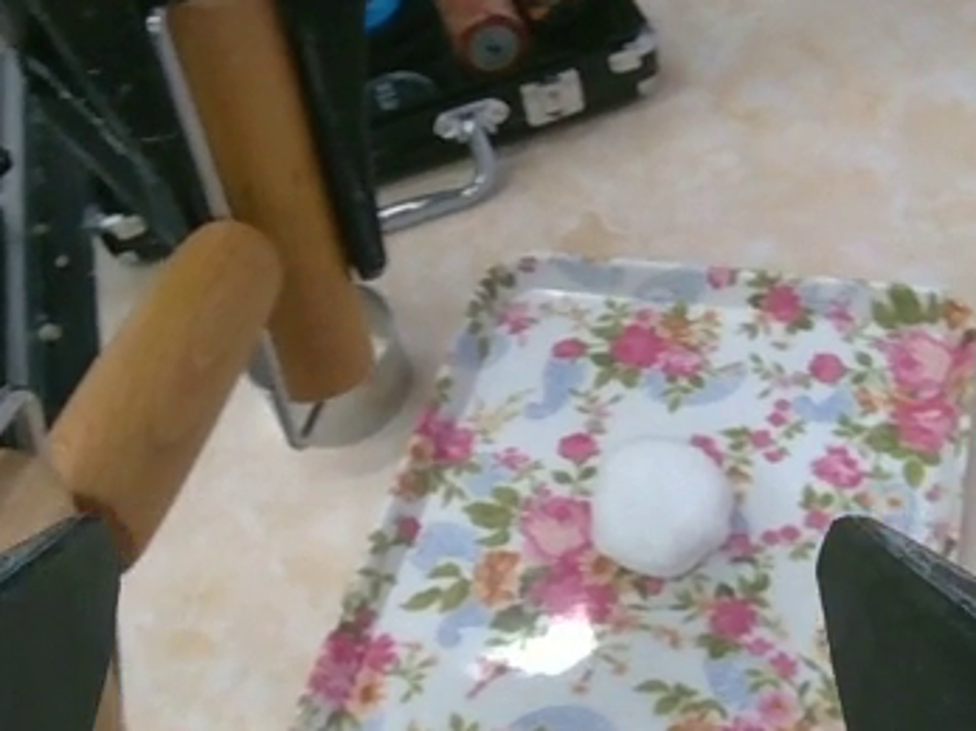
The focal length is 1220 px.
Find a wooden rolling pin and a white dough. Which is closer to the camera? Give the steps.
Wooden rolling pin: pixel (223, 26), depth ≈ 25.5 cm
White dough: pixel (662, 490), depth ≈ 45.0 cm
Comparison: 25.5 < 45.0
Closer: wooden rolling pin
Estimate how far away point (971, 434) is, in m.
0.470
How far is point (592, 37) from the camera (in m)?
0.630
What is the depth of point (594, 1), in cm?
64.4
